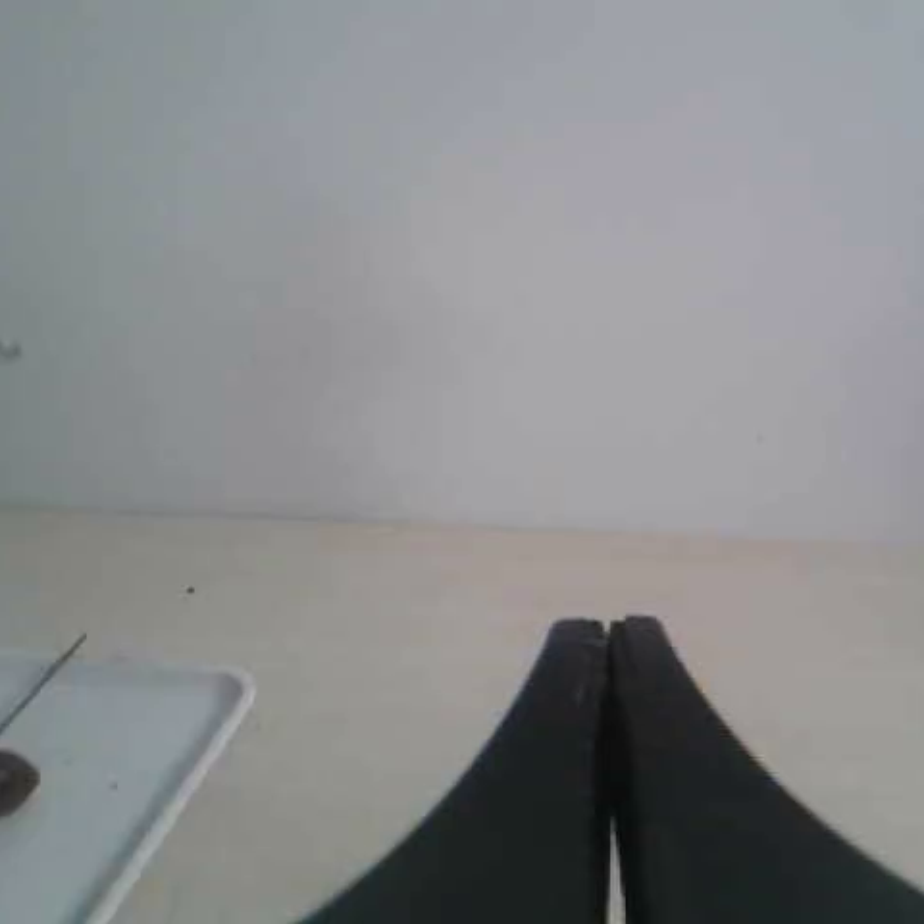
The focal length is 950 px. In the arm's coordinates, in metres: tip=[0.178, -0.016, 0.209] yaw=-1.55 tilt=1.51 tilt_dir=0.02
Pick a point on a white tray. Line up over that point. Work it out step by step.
White tray: pixel (122, 736)
Going straight down, the gripper lands: below the image
Offset right in the image ≈ -0.215 m
Offset up in the image ≈ 0.275 m
Image right, in the arm's axes = (cos(yaw), sin(yaw)) = (cos(-1.55), sin(-1.55)) = (0.021, -1.000)
Image up, in the arm's axes = (-sin(yaw), cos(yaw)) = (1.000, 0.021)
Move = offset right × image right + offset up × image up = -0.215 × (0.021, -1.000) + 0.275 × (1.000, 0.021) = (0.270, 0.221) m
Target = tip + move = (0.178, -0.016) + (0.270, 0.221) = (0.448, 0.205) m
Length of the move = √(0.270² + 0.221²) = 0.349 m
Lined up before the move (within 0.02 m)? 0.349 ≥ 0.02, so no
